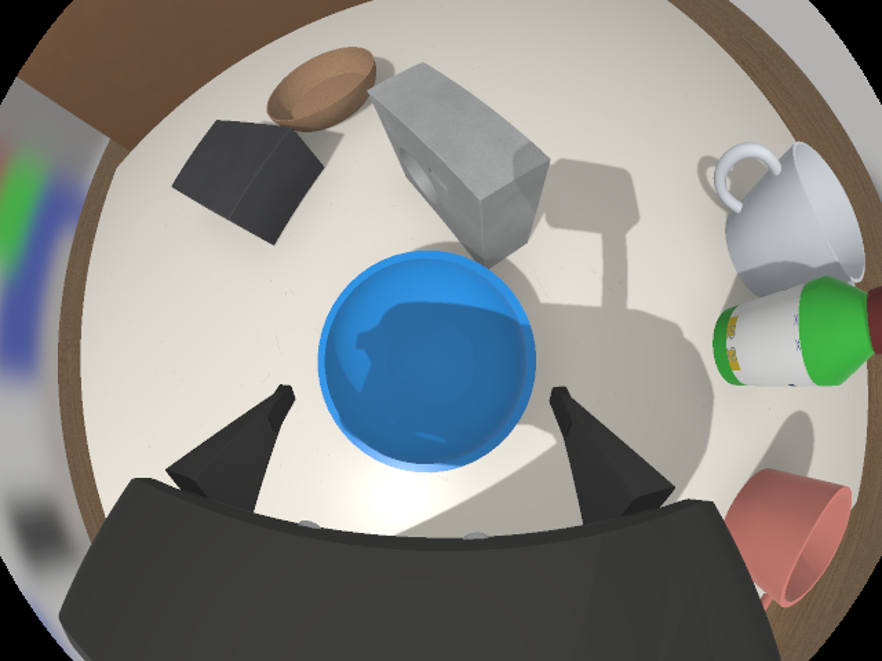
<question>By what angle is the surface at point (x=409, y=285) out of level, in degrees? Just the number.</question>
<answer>48</answer>
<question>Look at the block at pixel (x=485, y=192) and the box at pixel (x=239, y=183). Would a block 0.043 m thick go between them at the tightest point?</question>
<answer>yes</answer>
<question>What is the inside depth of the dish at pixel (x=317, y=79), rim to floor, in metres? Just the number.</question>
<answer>0.028</answer>
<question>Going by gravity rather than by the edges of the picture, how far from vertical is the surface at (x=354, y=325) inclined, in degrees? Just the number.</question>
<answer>37</answer>
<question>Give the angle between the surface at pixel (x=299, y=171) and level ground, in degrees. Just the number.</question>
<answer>90</answer>
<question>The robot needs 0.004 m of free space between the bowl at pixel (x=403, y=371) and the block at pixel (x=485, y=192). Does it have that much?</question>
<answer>yes</answer>
